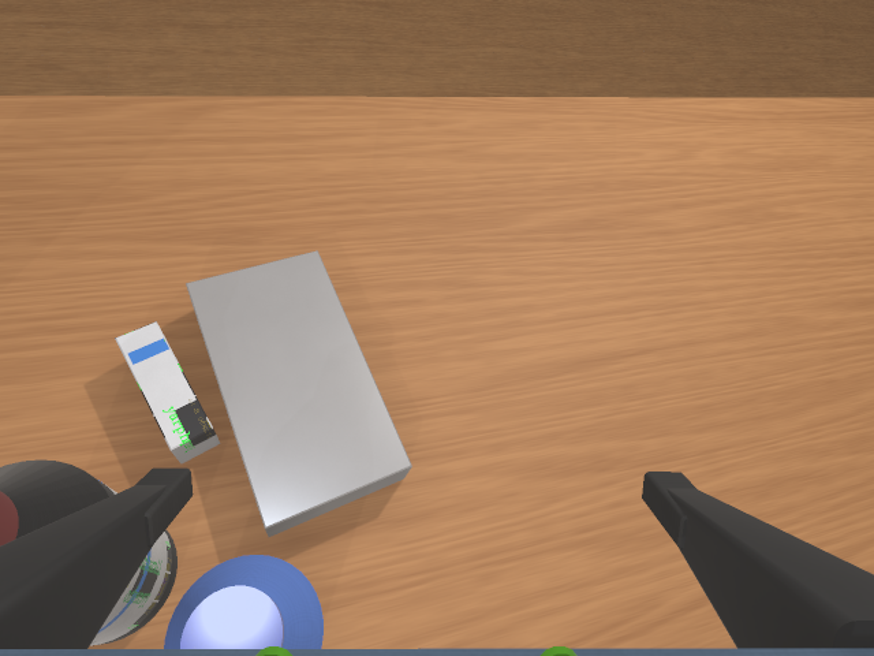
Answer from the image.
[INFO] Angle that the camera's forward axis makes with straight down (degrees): 30
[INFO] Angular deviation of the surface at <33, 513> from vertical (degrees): 31
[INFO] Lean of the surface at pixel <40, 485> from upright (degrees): 31
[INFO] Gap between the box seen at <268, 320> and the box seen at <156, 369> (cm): 0.9
